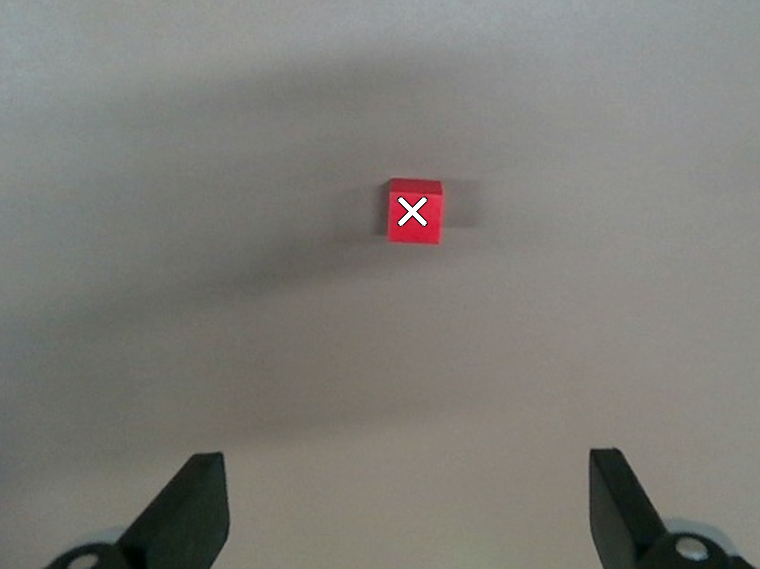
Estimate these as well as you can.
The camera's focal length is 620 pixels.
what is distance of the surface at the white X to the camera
40.2 cm
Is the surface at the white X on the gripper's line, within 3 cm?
no
